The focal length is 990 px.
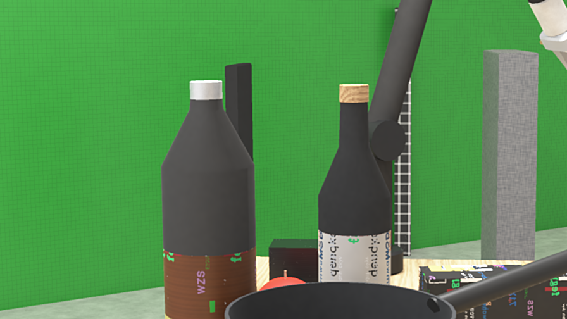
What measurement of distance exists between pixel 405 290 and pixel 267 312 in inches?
5.19

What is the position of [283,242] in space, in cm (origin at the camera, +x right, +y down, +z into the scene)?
(0.0, 11.1, 132.9)

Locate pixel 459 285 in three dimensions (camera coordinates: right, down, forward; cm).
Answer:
(20.7, 14.8, 116.2)

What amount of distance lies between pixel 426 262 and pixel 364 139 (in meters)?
0.570

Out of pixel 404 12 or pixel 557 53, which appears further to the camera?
pixel 557 53

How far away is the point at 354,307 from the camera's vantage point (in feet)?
3.140

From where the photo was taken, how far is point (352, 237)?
100.1 centimetres

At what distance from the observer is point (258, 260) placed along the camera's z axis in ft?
5.136

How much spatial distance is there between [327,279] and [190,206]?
20.0cm

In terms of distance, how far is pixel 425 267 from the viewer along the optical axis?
47.89 inches

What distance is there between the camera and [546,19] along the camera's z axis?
5.077 feet

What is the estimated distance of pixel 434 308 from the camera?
2.949 ft

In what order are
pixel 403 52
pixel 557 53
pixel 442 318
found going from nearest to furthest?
pixel 442 318, pixel 403 52, pixel 557 53

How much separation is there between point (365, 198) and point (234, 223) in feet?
0.529

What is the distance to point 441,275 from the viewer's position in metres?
1.174

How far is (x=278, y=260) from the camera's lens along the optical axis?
4.249ft

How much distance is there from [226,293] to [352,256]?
6.26 inches

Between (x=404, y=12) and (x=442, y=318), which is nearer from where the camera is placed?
(x=442, y=318)

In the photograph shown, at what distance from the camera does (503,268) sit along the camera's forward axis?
120.5cm

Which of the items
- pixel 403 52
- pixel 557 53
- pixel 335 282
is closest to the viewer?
pixel 335 282

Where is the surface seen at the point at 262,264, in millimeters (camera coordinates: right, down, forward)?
(-32, 163, 1539)

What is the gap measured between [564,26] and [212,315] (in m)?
0.895
